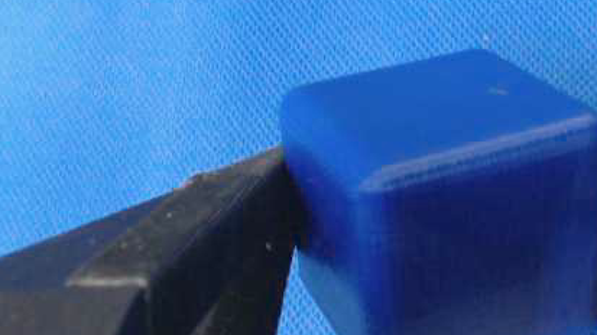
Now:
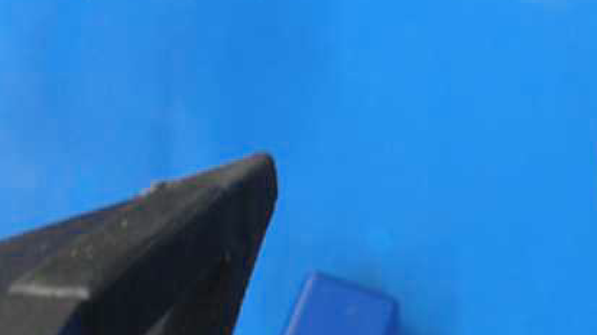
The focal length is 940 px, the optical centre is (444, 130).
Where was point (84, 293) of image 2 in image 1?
on the gripper
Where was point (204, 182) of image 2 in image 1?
on the gripper
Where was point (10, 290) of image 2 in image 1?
on the gripper
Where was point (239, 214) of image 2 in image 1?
on the gripper
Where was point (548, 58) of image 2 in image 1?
out of view
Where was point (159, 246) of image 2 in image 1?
on the gripper
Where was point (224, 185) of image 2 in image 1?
on the gripper
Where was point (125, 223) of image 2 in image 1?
on the gripper
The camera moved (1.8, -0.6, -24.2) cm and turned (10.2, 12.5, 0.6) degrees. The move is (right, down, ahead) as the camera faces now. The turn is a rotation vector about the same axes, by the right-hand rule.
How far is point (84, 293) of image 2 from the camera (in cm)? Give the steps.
Match in image 1: it moves with the camera, so can't triangulate
Estimated depth ≈ 9.2 cm
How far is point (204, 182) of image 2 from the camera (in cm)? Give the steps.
Match in image 1: it moves with the camera, so can't triangulate
Estimated depth ≈ 13.2 cm
